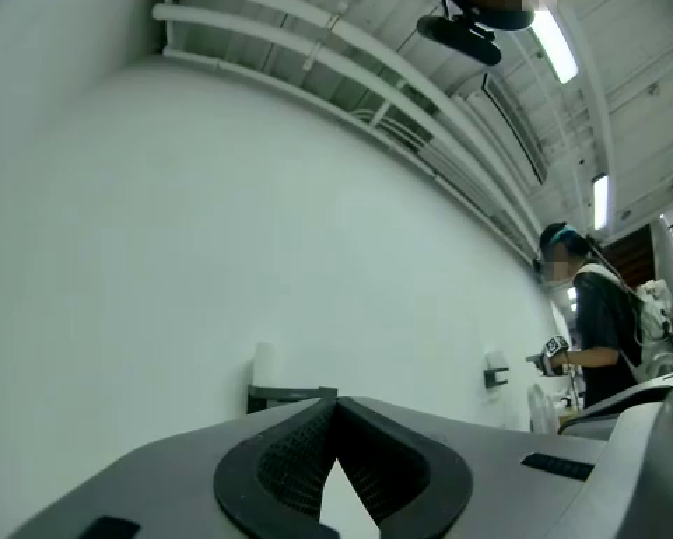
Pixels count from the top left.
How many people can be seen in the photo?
One person can be seen.
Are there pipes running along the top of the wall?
Yes, there are pipes running along the top of the wall.
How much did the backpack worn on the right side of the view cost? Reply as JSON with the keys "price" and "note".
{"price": null, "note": "The photo doesn't show what the backpack cost, so I can't tell."}
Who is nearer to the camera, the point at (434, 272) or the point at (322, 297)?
I'd say the point at (322, 297).
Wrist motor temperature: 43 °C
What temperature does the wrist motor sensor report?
The wrist motor sensor reports 43 °C.
